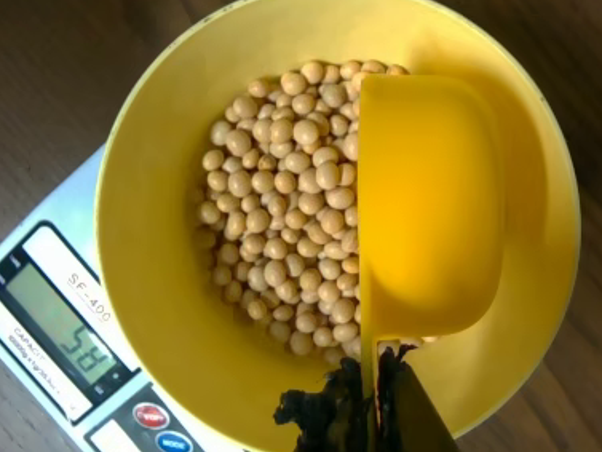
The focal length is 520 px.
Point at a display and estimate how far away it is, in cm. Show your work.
Location: (79, 344)
Opposite edges: (17, 273), (103, 373)
Apparent size = sqrt((103 - 17)^2 + (373 - 273)^2) = 132 px
Real size ≈ 5.1 cm
Distance from the camera = focal length * real size / apparent size = 520 * 5.1 / 132 = 20.1 cm
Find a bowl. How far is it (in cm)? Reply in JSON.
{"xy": [213, 361], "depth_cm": 14.8}
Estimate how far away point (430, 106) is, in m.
0.104
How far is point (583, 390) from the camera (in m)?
0.213
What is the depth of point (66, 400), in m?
0.208
